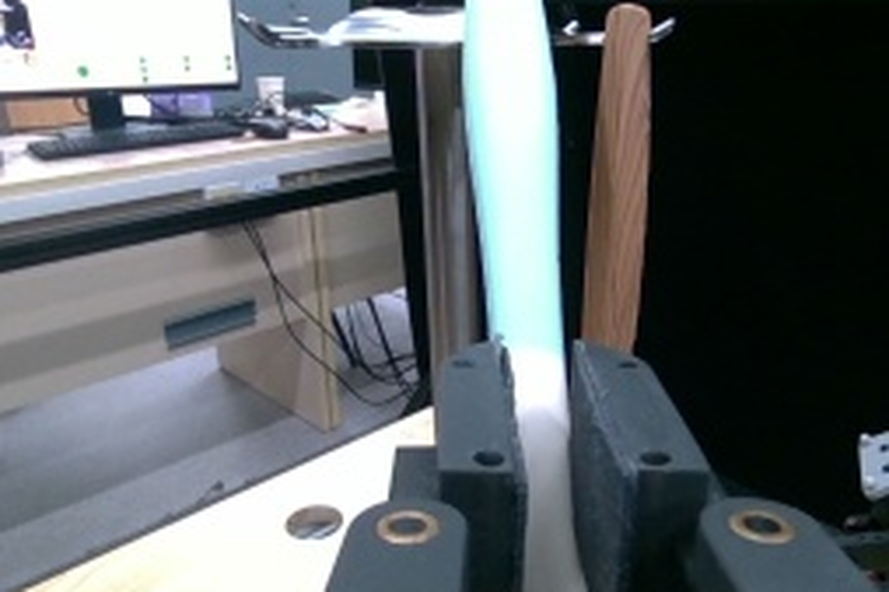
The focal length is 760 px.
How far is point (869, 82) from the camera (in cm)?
104.1
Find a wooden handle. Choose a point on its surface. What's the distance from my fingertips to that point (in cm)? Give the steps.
Where the fingertips would meet: at (528, 407), depth ≈ 11.2 cm
Wooden handle: at (621, 145), depth ≈ 22.4 cm
Ahead = object depth − fingertip depth = 22.4 − 11.2 = 11.2 cm
Right of the fingertips ≈ 3.8 cm
Down from the fingertips ≈ -7.1 cm
Total distance = √(ahead² + right² + down²) = √(11.2² + 3.8² + (-7.1)²) = 13.8 cm
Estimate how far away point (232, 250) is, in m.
1.595
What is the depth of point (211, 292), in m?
1.594
